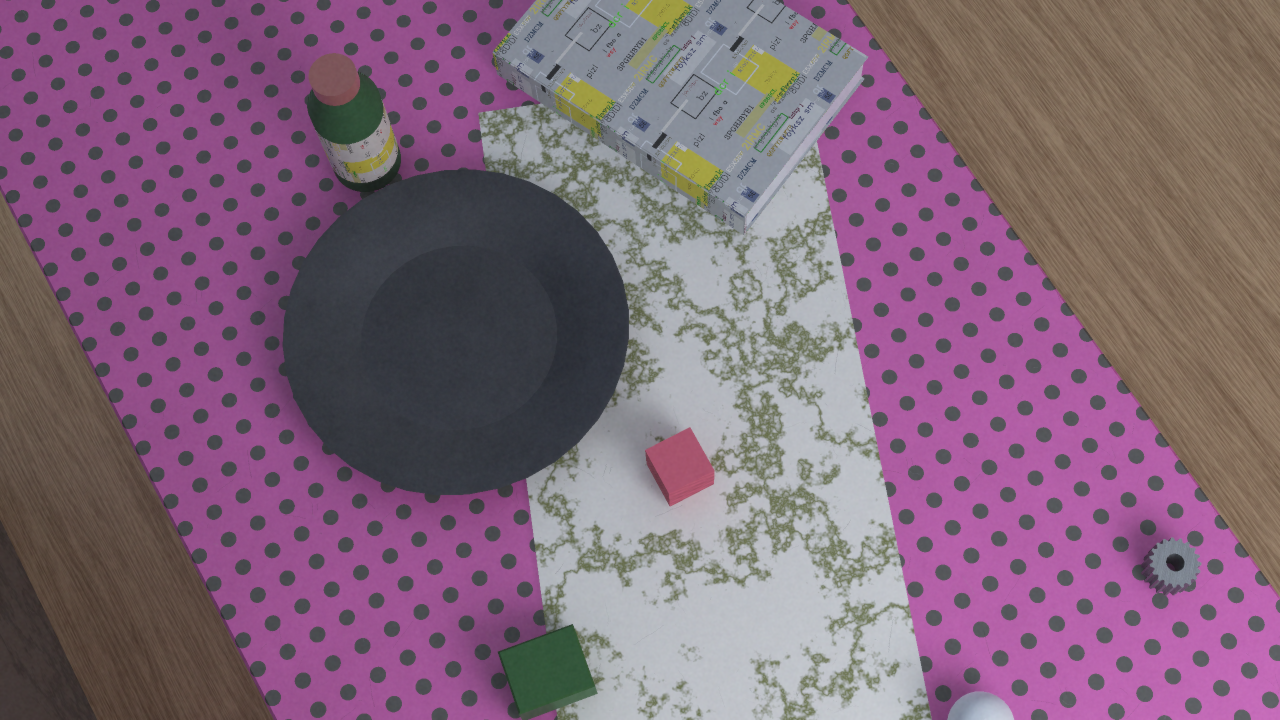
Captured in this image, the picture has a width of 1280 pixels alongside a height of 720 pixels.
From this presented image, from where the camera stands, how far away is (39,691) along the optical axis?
1680mm

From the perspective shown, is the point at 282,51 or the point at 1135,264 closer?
the point at 282,51

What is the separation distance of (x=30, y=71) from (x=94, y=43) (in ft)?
0.158

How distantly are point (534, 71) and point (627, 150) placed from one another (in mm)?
83

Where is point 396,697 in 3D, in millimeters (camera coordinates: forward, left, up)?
(1136, 150, -209)

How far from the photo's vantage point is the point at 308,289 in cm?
120.8

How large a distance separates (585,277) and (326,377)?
0.592ft

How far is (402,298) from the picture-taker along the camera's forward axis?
121.9 centimetres

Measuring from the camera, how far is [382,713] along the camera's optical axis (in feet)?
3.718

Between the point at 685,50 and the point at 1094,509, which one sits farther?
the point at 685,50

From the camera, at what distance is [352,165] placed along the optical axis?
3.975 feet

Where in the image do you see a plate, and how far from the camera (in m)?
(456,332), 1.209 m

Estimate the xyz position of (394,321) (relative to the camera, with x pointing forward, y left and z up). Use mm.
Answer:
(1213, 162, 25)

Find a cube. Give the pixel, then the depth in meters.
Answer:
(680, 466), 1.145 meters

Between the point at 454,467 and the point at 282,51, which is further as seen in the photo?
the point at 282,51

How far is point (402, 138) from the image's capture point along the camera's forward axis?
4.147 ft

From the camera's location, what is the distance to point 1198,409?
6.255 ft

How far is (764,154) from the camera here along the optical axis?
121.4 centimetres

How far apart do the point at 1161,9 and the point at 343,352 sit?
1224mm
